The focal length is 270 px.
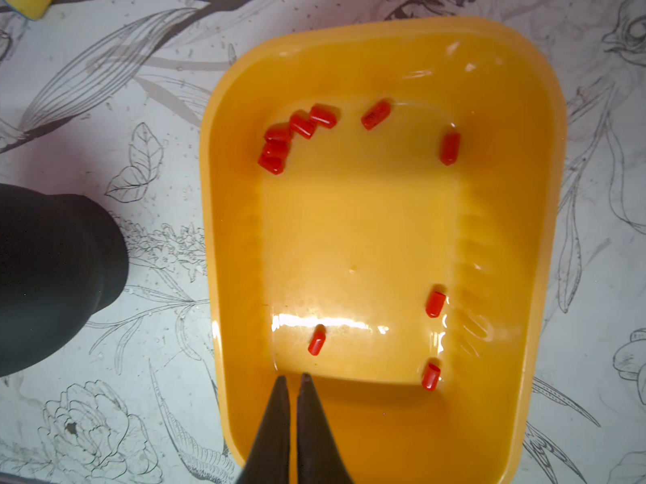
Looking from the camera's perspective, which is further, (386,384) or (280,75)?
(386,384)

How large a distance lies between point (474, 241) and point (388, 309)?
0.235 ft

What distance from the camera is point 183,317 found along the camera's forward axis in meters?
0.23

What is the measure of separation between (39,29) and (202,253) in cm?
20.4

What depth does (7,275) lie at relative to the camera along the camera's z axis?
12.7 cm

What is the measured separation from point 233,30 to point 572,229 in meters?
0.26

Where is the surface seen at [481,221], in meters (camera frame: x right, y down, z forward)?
(0.096, -0.012, 0.182)

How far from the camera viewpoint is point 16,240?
13.2 centimetres

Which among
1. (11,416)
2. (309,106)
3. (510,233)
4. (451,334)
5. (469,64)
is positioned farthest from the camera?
(11,416)

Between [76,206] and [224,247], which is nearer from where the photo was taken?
[224,247]

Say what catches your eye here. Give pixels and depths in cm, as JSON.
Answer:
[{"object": "yellow tray", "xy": [213, 251], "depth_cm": 14.1}]

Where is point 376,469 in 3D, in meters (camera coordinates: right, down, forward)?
(0.034, 0.140, 0.188)

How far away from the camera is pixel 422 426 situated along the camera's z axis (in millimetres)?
213

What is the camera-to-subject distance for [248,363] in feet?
0.61

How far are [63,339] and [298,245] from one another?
169 millimetres

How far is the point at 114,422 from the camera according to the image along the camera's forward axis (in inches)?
9.91

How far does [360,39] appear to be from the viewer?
0.402ft

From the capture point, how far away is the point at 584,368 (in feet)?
0.72
